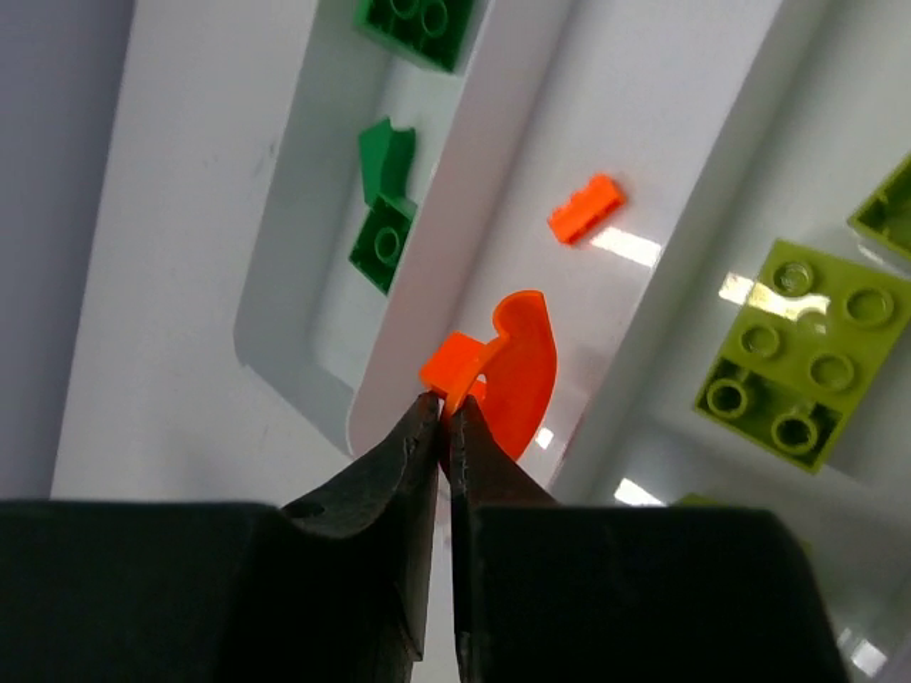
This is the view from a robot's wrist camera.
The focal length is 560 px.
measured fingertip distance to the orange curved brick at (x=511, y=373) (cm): 2
